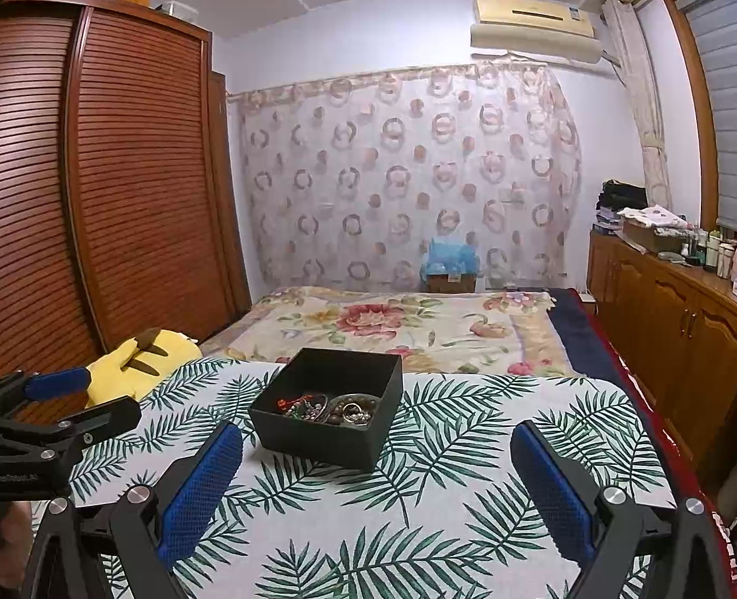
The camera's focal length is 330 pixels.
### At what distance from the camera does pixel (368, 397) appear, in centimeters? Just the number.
36.2

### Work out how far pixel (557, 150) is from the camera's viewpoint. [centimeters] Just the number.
172.1

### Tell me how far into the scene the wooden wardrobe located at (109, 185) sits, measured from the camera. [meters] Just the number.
0.758

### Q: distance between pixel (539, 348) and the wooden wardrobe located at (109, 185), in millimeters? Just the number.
1481

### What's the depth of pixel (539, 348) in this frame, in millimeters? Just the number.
975

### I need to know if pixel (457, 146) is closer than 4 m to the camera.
yes

